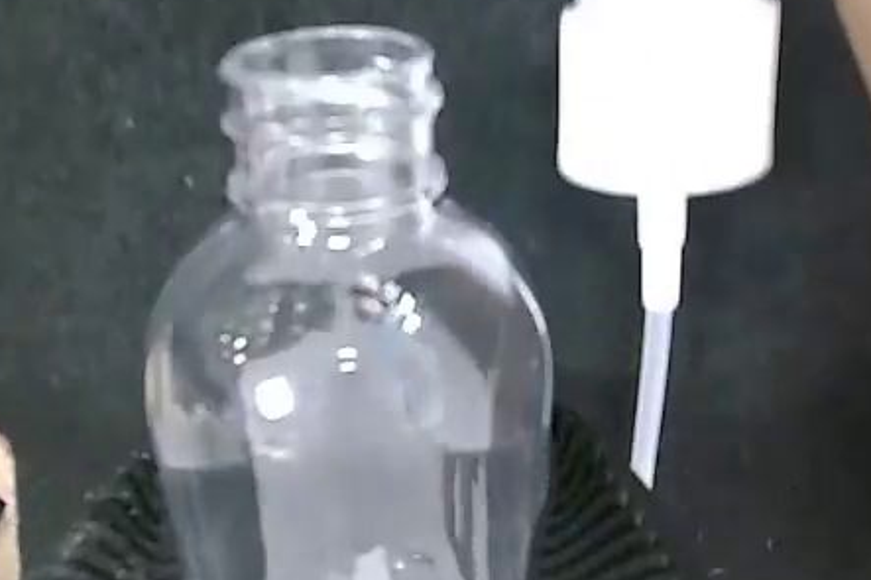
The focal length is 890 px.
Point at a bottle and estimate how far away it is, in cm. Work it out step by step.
Position in the image: (348, 366)
Edges: (148, 406), (549, 406)
Size in pixels = 549 - 148 = 401 px
Actual size ≈ 5.0 cm
Depth = focal length · actual size / size in pixels = 890 · 5.0 / 401 = 11.1 cm
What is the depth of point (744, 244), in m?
0.119
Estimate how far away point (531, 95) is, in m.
0.108
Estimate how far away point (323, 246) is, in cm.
10.2
